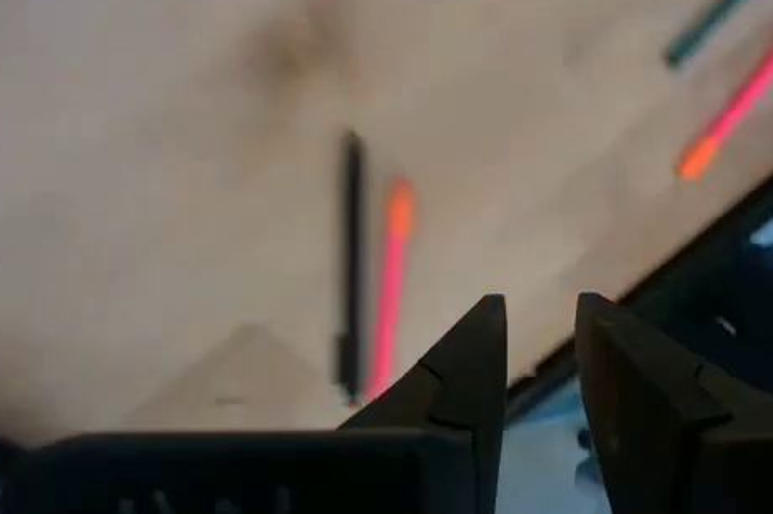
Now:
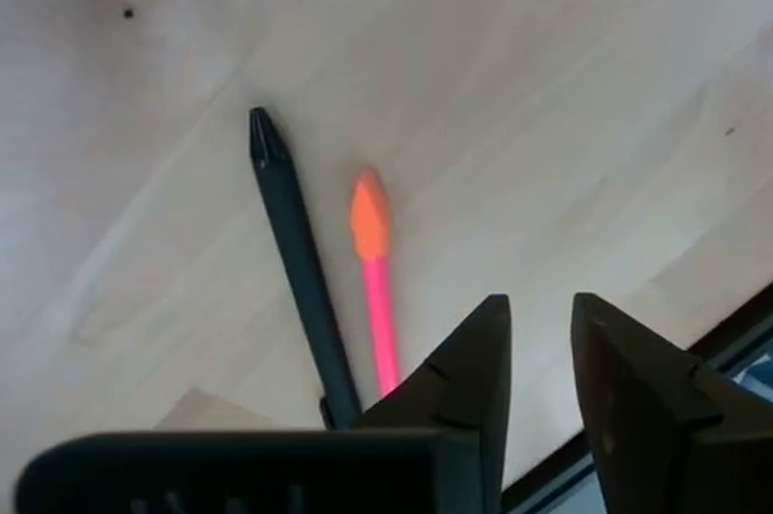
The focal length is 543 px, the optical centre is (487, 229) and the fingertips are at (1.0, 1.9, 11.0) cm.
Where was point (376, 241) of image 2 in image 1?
[404, 225]
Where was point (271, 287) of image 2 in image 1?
[324, 250]
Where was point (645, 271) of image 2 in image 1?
[549, 269]
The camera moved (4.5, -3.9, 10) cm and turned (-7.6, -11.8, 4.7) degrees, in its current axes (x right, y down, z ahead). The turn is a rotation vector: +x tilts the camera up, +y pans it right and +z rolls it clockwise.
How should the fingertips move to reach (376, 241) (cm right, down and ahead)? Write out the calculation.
In image 1: (404, 225)
Lens distortion: small
With the camera's turn undone = (404, 225) rotated by (7.6, 11.8, -4.7) degrees = (513, 155)
Shift in x = 513 - 376 = 137 px
Pixels from centre = 513 - 487 = 26 px
Depth = (focal length · move right - pixels from centre · move ahead) / shift = (543 · 4.5 - 26 · 10) / 137 = (2443.5 - 260) / 137 = 2183.5 / 137 = 15.9 cm
Right of the camera = (x - centre x) · depth / focal length = (376 - 487) · 15.9 / 543 = -3.3 cm
Down from the camera = (y - centre y) · depth / focal length = (241 - 229) · 15.9 / 543 = 0.4 cm
Offset = (right, down, depth) - fingertips = (-3.3, 0.4, 15.9) - (1.0, 1.9, 11.0) = (-4.3, -1.5, 4.9) cm
Between the fingers? no
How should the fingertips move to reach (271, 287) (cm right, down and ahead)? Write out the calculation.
In image 1: (324, 250)
Lens distortion: small
With the camera's turn undone = (324, 250) rotated by (7.6, 11.8, -4.7) degrees = (439, 187)
Shift in x = 439 - 271 = 168 px
Pixels from centre = 439 - 487 = -48 px
Depth = (focal length · move right - pixels from centre · move ahead) / shift = (543 · 4.5 - (-48) · 10) / 168 = (2443.5 - (-480)) / 168 = 2923.5 / 168 = 17.4 cm
Right of the camera = (x - centre x) · depth / focal length = (271 - 487) · 17.4 / 543 = -6.9 cm
Down from the camera = (y - centre y) · depth / focal length = (287 - 229) · 17.4 / 543 = 1.9 cm
Offset = (right, down, depth) - fingertips = (-6.9, 1.9, 17.4) - (1.0, 1.9, 11.0) = (-7.9, 0.0, 6.4) cm
Between the fingers? no
